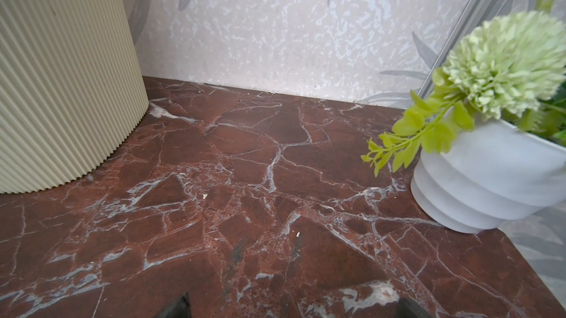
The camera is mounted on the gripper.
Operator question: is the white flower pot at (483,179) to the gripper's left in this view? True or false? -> False
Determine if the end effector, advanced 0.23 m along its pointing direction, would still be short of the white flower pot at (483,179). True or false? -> False
